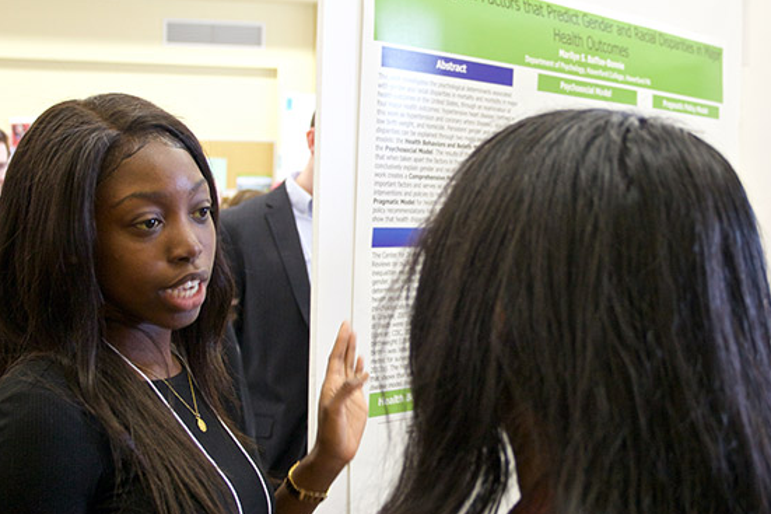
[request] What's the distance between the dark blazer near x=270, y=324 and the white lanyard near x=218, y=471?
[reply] 82cm
